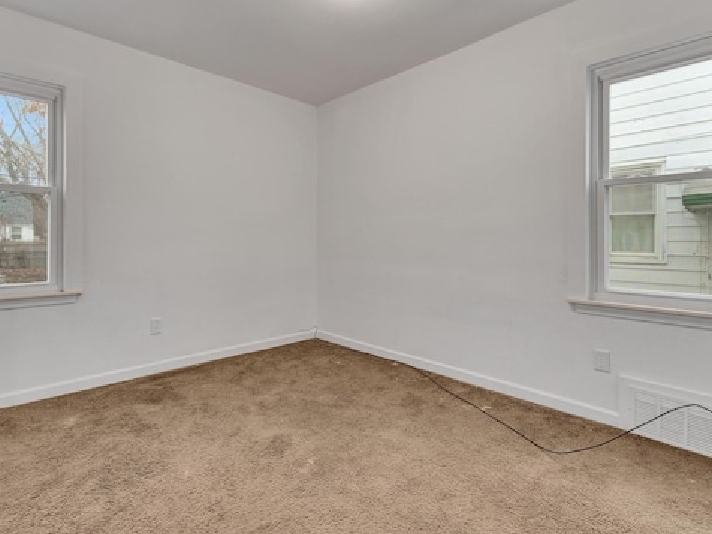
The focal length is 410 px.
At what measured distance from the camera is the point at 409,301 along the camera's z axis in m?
3.45

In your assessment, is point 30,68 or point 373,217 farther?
point 373,217

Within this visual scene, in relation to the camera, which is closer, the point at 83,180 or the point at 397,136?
the point at 83,180

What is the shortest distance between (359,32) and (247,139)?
4.80ft

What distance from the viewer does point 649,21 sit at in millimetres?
2184

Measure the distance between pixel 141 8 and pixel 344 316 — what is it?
9.51ft

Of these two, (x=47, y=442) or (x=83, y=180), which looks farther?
(x=83, y=180)

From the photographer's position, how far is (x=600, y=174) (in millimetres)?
2467

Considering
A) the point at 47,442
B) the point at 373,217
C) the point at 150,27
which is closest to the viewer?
the point at 47,442

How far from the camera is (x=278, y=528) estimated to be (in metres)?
1.53

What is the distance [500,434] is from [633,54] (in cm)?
222

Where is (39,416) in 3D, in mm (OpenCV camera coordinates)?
(-1888, 887, 2376)

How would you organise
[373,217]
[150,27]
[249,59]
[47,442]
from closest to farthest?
[47,442] → [150,27] → [249,59] → [373,217]

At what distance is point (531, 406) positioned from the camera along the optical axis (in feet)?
8.77

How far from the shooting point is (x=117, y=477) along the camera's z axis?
71.2 inches

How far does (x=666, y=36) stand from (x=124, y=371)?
13.0ft

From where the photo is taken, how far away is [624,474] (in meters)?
1.93

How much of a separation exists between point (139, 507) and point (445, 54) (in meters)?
3.33

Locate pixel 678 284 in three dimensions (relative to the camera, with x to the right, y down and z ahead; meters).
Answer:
(1.74, 0.09, 2.27)

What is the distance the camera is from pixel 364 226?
3.77 metres

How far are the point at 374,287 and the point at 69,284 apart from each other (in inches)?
92.6

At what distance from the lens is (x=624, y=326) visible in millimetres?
2360

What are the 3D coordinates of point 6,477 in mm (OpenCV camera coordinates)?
(-1556, 935, 1780)
